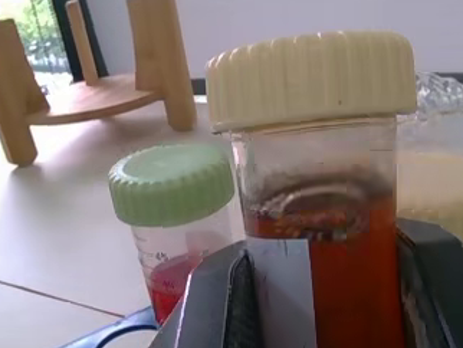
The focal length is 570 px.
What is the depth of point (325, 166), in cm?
8.1
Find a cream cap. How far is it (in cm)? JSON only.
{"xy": [322, 75], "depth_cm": 7.7}
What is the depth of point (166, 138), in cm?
60.4
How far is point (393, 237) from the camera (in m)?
0.09
